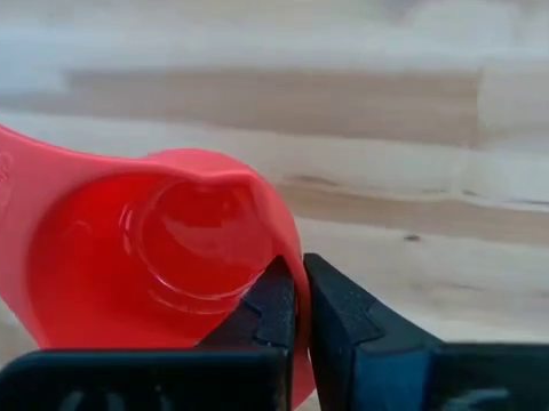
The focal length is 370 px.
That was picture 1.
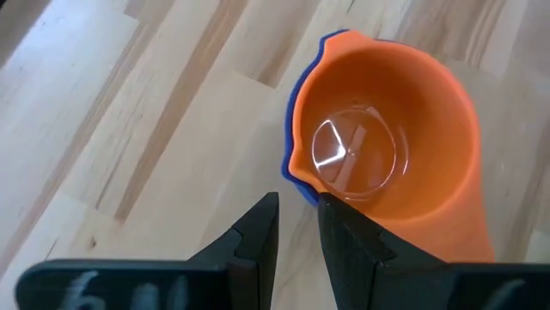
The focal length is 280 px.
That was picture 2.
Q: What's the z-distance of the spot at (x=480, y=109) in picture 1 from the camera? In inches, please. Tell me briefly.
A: It's about 7 in away.
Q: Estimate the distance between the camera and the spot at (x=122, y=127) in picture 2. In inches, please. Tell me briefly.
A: Somewhere near 7 in.
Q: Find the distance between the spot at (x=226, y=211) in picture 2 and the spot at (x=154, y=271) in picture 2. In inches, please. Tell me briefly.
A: 5 in or so.
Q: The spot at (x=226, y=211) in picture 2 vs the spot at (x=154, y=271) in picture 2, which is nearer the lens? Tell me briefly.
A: Pretty sure it's the spot at (x=154, y=271) in picture 2.
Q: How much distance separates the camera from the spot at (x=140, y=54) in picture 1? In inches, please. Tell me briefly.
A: Depth: 8 in.
